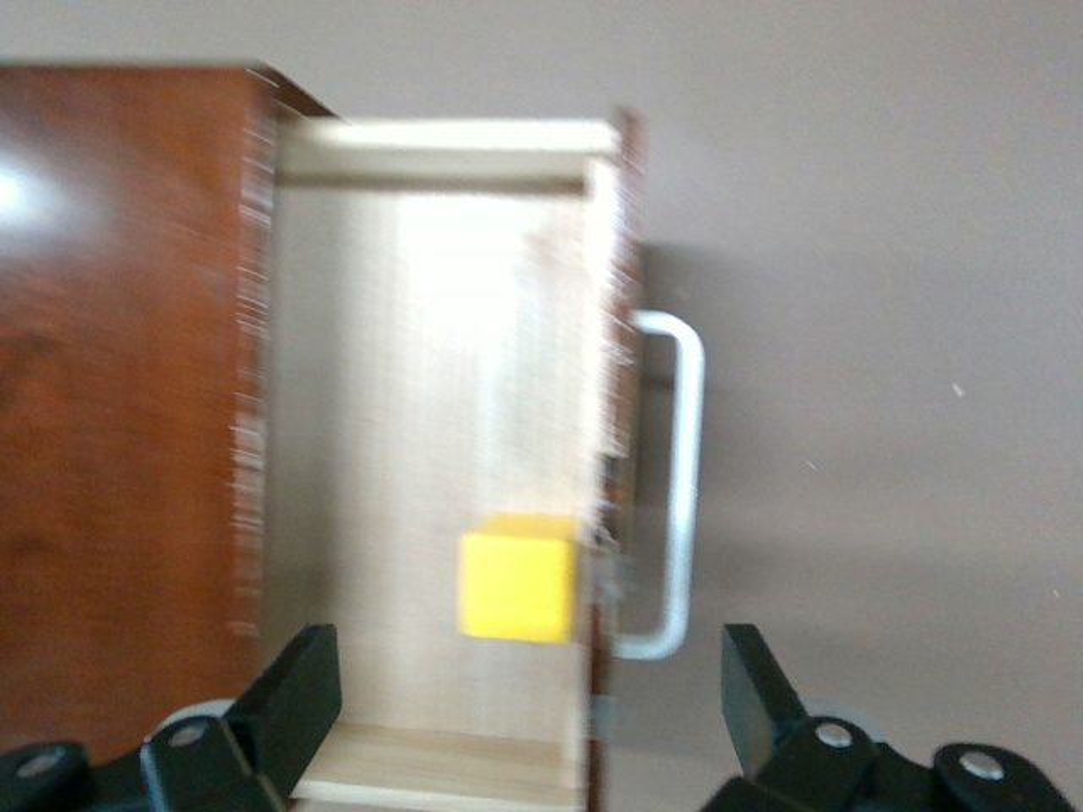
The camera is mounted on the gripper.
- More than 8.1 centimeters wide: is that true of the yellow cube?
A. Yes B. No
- B. No
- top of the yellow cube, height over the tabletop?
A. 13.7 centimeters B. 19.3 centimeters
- B. 19.3 centimeters
